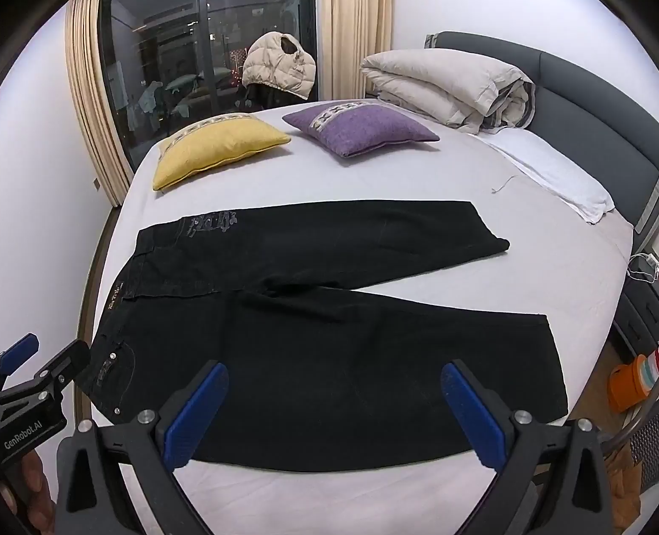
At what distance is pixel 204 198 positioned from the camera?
53.5 centimetres

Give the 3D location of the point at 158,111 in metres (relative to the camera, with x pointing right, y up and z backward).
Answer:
(-1.821, 1.713, -1.995)

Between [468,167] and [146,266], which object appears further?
[468,167]

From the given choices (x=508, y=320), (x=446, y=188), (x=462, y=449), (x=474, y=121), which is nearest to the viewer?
(x=462, y=449)

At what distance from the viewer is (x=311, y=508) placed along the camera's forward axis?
17.1 centimetres

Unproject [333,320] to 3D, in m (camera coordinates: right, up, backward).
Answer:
(0.005, -0.064, -0.315)

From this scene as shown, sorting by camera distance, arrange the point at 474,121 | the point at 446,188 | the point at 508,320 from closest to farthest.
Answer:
1. the point at 508,320
2. the point at 446,188
3. the point at 474,121

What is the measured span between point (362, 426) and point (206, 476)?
0.588 ft

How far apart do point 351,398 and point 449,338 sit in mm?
147

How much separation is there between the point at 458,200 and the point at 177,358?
628 millimetres

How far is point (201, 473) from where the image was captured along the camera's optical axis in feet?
0.61

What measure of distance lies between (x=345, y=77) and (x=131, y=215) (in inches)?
88.16

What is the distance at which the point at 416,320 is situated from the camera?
1.043ft

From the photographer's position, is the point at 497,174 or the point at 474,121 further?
the point at 474,121

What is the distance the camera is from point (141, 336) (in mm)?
286

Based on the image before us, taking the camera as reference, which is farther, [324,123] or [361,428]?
[324,123]

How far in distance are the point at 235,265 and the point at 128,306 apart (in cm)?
19.2

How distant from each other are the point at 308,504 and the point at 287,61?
2156 millimetres

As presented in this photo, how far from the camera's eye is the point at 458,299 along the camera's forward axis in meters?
0.35

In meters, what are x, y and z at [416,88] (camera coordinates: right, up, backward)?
(0.457, 0.961, -1.102)

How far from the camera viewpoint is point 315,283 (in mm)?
349

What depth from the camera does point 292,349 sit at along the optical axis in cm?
28.9

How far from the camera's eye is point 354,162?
2.137 feet
